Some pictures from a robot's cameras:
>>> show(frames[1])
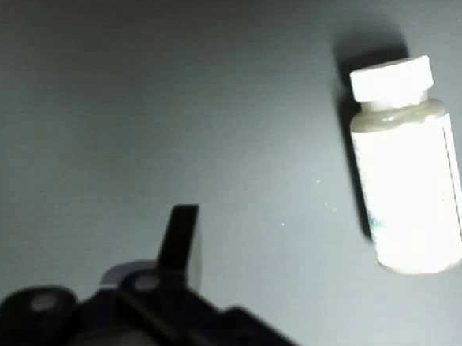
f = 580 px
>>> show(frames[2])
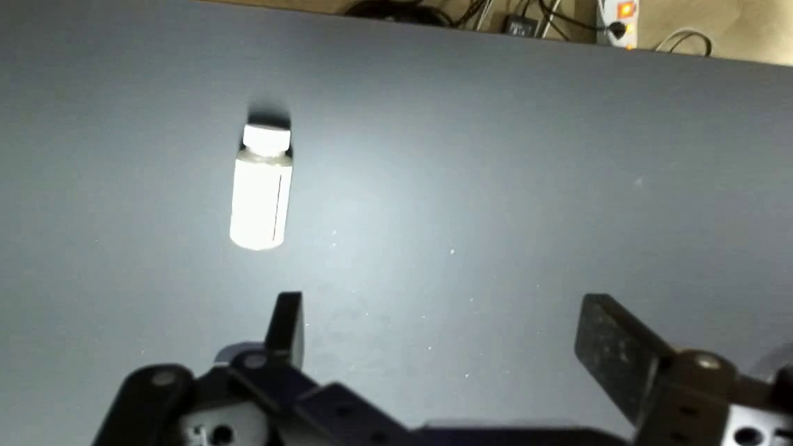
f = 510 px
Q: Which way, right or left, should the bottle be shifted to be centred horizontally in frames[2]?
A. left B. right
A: B. right
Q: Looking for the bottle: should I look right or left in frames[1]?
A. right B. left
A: A. right
